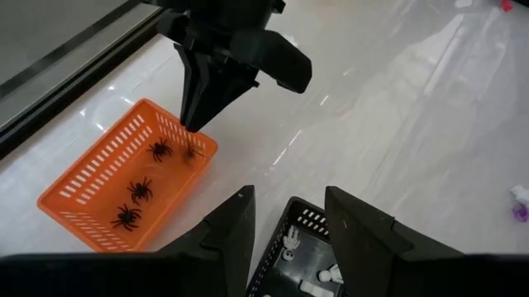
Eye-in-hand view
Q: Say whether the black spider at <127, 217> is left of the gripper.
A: yep
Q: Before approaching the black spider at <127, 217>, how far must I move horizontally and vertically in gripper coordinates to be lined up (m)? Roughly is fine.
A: Shift 0.17 m left and 0.12 m down.
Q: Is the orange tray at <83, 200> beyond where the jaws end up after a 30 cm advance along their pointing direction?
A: nope
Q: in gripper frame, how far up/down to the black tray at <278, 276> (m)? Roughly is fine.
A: The gripper's vertical error to the black tray at <278, 276>, expressed in its own frame, is 0.17 m down.
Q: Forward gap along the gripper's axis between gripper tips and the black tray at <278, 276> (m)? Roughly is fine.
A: Something like 0.13 m.
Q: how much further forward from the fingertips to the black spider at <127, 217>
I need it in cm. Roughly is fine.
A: I'd say 17 cm.
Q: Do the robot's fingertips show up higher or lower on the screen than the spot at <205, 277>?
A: In the photo, the robot's fingertips appear higher than the spot at <205, 277>.
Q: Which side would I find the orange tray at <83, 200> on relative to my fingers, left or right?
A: Easy: left.
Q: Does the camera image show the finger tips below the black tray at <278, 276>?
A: Nope.
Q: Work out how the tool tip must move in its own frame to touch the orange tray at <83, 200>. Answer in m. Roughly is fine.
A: Move 0.22 m left, 0.10 m down and 0.17 m forward.
